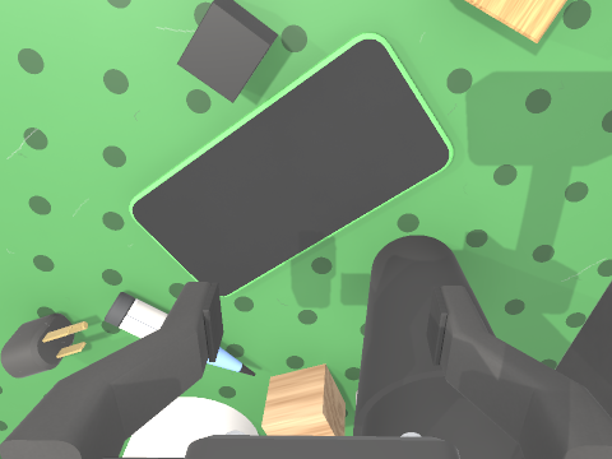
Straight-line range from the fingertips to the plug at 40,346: 20.1cm.
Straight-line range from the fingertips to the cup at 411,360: 4.1cm.
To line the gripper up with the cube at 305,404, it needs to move 1.4cm left.
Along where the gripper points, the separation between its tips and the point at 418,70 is 10.2cm.
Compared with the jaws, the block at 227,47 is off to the left.
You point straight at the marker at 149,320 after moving 10.2cm left and 8.2cm down.
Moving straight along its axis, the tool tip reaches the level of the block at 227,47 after 8.2cm.
